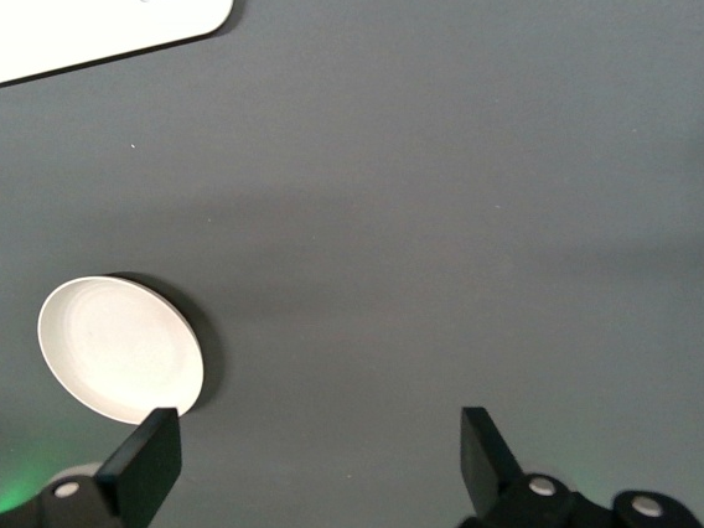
Can you tell how far point 345,226 is from the camera? In millimeters, please. Answer: 463 mm
Can you tell how far point 269,465 is from the camera? In millimeters, please. Answer: 609 mm
Can you tell how far point 211,185 is from the camera? In millimeters, please. Answer: 463 mm
